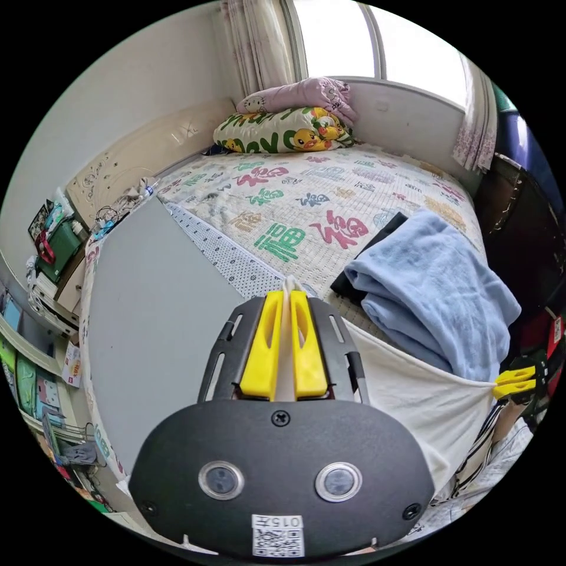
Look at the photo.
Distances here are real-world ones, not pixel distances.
As the crow flies, the point at (417,314) to the point at (397,158) is 146.3 cm.
The image puts the point at (300,269) at a depth of 37.8 cm.
Comparing how far the point at (397,158) and the point at (417,255) are from the camera, the farther is the point at (397,158).
The point at (300,269) and the point at (181,214) sit about 64.6 cm from each other.
The distance separating the point at (174,187) and the point at (417,255) is roughly 155.5 cm.
Comparing the point at (328,286) with the point at (417,314), the object at greater depth is the point at (328,286).
Measured from the camera, the point at (181,214) is 62.8 cm away.
